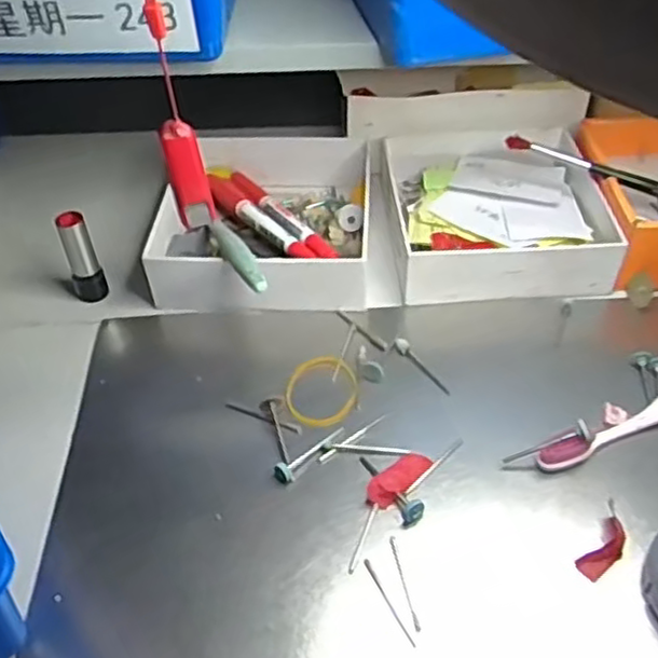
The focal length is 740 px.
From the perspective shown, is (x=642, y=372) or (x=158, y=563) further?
(x=642, y=372)

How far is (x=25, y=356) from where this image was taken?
0.447 m

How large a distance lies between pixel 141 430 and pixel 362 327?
170mm

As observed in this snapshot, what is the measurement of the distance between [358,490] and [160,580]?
10.0 cm

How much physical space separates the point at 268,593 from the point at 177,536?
0.178 ft

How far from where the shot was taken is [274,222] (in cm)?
46.8

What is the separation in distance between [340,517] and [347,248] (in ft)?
0.626

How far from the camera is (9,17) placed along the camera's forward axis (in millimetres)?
369

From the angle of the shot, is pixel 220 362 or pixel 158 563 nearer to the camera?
pixel 158 563

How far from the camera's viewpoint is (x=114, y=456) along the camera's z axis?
1.270 ft

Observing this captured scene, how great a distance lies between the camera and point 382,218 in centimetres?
50.8

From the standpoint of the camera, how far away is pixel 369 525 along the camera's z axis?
1.155 feet

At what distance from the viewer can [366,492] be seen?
35.9 centimetres

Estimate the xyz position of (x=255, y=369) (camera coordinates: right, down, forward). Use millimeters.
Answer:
(-47, 26, 476)

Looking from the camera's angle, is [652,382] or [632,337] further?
[632,337]

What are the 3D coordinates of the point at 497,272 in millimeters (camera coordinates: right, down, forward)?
(101, -34, 440)

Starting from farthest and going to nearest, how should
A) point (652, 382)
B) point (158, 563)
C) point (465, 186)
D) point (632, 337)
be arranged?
1. point (465, 186)
2. point (632, 337)
3. point (652, 382)
4. point (158, 563)

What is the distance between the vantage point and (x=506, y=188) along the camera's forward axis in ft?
1.627

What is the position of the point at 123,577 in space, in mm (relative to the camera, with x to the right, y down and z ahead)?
(-92, 112, 339)

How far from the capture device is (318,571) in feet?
1.107

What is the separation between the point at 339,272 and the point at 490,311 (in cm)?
9.5

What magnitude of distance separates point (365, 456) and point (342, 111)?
0.258m

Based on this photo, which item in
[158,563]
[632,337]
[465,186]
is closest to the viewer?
[158,563]
